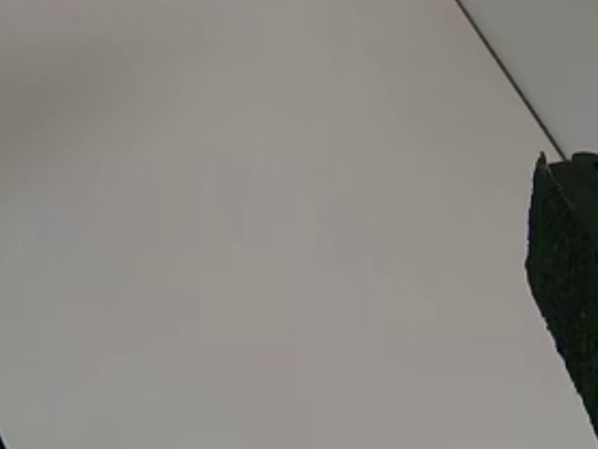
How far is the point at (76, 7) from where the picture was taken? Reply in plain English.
In this image, the depth of the point at (76, 7) is roughly 16.7 in.
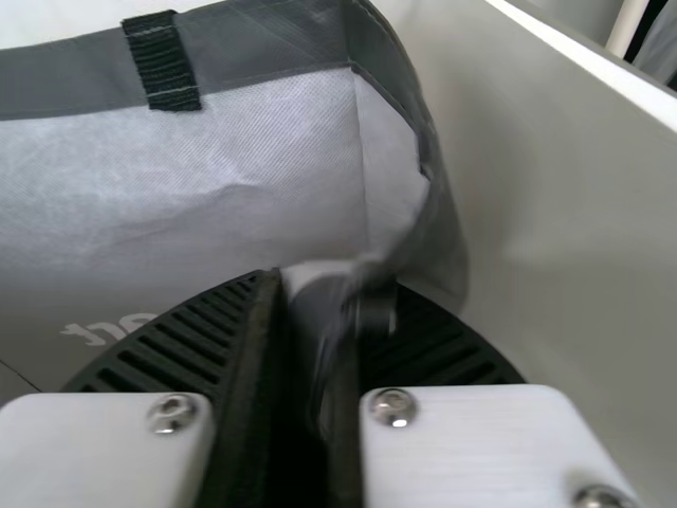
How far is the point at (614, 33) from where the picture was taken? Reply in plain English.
In this image, the depth of the point at (614, 33) is roughly 17.1 in.
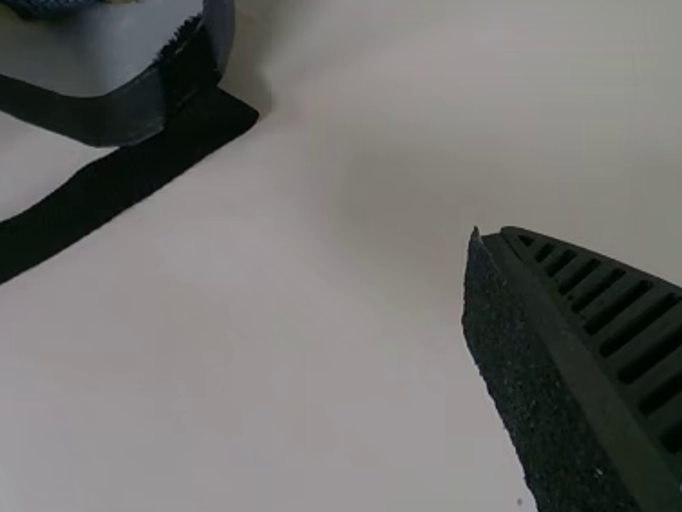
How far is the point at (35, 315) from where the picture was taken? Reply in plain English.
In this image, the depth of the point at (35, 315) is roughly 10.0 in.
